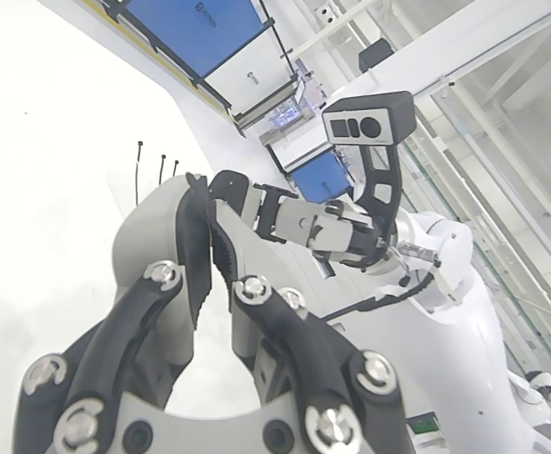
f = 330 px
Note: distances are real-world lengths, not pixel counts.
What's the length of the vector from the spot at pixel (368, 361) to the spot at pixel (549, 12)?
Approximately 310.4cm.

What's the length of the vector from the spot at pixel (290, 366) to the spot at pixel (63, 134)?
Approximately 31.6cm.

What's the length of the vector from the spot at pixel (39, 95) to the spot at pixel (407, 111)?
Approximately 32.6cm.

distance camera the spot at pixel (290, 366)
Depth: 7.6cm.

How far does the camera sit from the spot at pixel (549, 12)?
Depth: 232.4cm.

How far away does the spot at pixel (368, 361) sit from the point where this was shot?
It's 7.8cm away.

